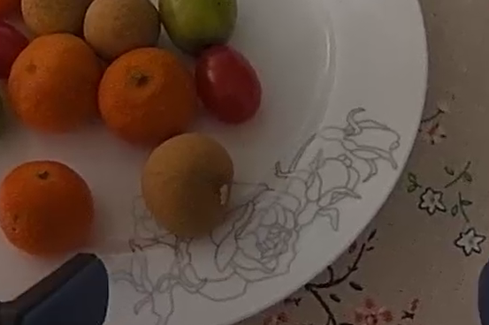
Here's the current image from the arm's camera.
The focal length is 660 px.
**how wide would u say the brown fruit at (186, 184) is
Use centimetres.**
2.6 centimetres.

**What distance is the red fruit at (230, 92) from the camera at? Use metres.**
0.204 metres.

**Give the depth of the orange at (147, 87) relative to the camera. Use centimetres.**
19.3 centimetres.

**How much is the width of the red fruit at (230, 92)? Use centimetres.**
1.9 centimetres.

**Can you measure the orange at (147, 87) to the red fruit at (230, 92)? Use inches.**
1.0 inches.

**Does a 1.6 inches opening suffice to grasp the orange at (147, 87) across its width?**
Yep.

